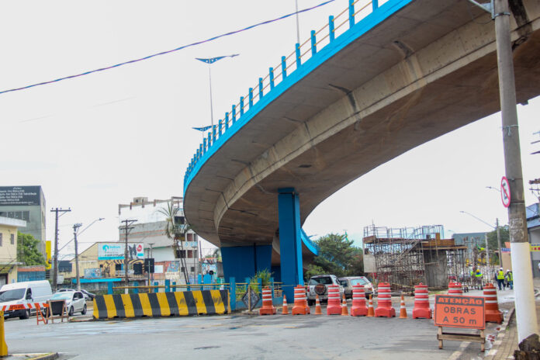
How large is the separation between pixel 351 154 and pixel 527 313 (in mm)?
16173

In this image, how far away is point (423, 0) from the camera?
13.8 metres

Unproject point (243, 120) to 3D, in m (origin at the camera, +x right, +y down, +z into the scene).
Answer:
(-1.15, -2.56, 22.94)

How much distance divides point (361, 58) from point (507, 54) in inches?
314

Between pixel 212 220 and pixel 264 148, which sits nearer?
pixel 264 148

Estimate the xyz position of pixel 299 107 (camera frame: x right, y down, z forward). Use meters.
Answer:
(1.18, -2.87, 21.02)

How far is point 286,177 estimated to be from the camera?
1091 inches

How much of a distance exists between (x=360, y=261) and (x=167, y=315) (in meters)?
45.9

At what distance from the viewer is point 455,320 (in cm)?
1007

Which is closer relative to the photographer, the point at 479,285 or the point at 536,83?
the point at 536,83

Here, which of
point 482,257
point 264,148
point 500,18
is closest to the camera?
point 500,18

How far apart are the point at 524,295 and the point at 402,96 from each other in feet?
33.3

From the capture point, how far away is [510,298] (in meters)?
26.4

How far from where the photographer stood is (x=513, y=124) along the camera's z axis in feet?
29.6

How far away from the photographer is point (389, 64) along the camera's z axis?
17.4m

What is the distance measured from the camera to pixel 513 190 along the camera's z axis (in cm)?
885

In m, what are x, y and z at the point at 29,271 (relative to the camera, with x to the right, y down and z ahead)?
(-26.24, 9.96, 58.09)

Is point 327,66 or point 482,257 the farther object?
point 482,257

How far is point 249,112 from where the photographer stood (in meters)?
22.3

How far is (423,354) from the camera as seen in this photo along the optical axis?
31.4 feet

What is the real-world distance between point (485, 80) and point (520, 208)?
9352 mm

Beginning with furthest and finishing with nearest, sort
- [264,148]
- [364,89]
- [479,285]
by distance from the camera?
[479,285]
[264,148]
[364,89]

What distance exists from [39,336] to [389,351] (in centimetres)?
1210
